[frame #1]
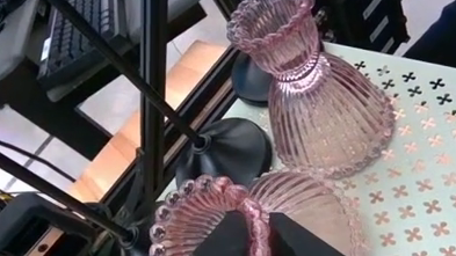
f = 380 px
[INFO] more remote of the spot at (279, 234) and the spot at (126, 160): the spot at (126, 160)
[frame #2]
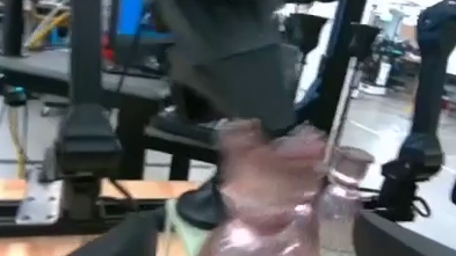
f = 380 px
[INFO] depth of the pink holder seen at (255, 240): 13 centimeters
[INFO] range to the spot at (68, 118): 49 centimeters
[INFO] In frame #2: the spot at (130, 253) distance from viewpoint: 8 centimeters
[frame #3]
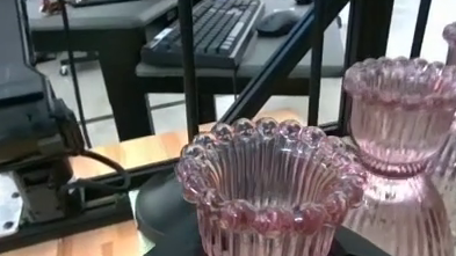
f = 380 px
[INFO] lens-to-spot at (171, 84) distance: 66 centimeters
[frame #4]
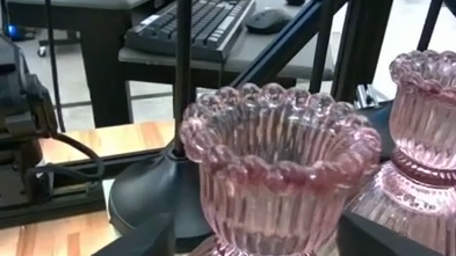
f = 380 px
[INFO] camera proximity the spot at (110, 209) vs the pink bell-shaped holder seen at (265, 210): the pink bell-shaped holder seen at (265, 210)
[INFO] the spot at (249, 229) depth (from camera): 7 centimeters
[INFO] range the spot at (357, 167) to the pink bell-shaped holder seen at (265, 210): 2 centimeters
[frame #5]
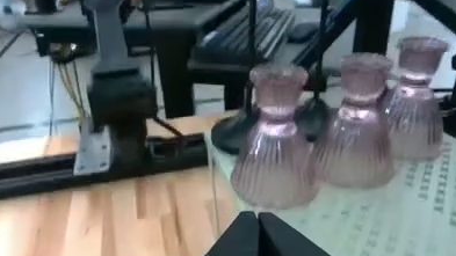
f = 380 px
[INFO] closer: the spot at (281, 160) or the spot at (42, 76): the spot at (281, 160)
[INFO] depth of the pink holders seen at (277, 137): 27 centimeters
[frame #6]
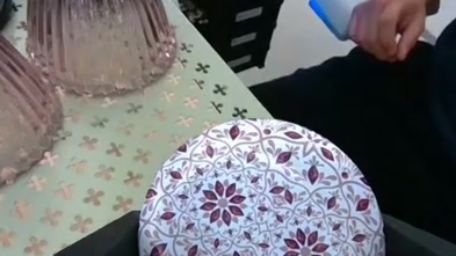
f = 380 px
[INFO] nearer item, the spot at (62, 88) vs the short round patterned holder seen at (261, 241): the short round patterned holder seen at (261, 241)
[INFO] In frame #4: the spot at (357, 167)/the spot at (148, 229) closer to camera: the spot at (357, 167)
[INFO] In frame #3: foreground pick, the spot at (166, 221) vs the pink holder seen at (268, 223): the pink holder seen at (268, 223)
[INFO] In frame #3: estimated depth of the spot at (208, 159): 9 centimeters
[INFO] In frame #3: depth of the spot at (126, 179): 43 centimeters
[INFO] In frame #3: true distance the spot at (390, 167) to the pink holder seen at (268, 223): 8 centimeters
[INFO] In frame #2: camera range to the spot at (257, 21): 16 centimeters
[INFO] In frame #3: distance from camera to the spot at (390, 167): 13 centimeters
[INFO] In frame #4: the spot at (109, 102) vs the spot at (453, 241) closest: the spot at (453, 241)
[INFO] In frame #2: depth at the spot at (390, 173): 74 centimeters
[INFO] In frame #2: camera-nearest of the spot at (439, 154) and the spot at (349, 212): the spot at (349, 212)
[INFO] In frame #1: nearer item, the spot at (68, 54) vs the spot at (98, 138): the spot at (68, 54)
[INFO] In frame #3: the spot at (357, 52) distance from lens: 41 centimeters
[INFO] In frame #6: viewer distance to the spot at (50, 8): 15 centimeters
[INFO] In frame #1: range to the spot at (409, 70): 22 centimeters
